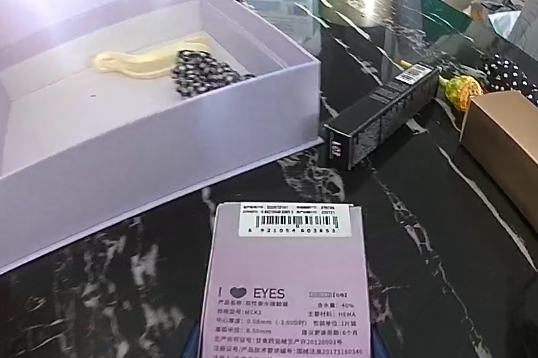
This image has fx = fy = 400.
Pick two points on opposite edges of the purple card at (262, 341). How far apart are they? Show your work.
Real span: about 4.8 cm
Edge pixels: (201, 341), (369, 341)
Apparent span = 369 - 201 = 168 px
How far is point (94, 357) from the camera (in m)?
0.166
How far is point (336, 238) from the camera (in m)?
0.132
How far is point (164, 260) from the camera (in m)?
0.199
